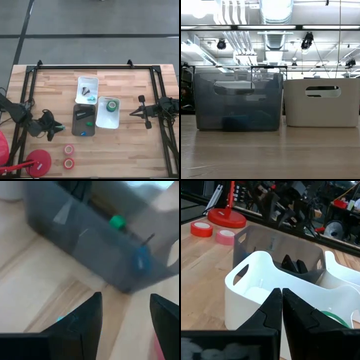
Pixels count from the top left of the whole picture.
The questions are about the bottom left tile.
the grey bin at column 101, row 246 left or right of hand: left
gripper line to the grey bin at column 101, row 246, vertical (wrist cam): up by 23mm
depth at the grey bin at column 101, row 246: 171mm
